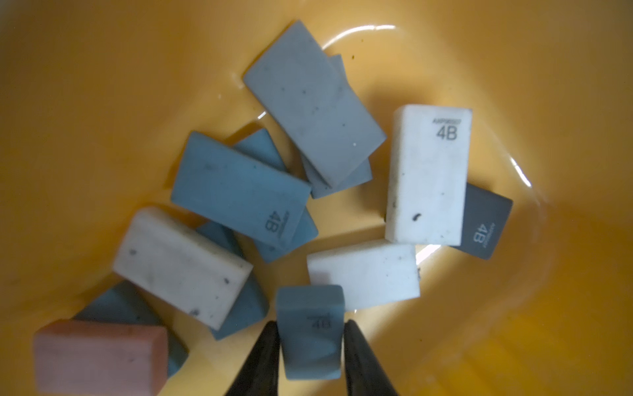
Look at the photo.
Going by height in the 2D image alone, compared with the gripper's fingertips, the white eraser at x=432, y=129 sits higher.
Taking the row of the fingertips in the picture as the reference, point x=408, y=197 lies above it.
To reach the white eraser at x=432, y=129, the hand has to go right.
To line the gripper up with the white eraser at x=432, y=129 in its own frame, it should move 41 millimeters to the right and 75 millimeters up.
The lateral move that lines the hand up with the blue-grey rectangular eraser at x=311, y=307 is 1 millimeter left.
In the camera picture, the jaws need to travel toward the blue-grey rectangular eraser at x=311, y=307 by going up.
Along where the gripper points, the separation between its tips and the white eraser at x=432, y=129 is 18 millimeters.
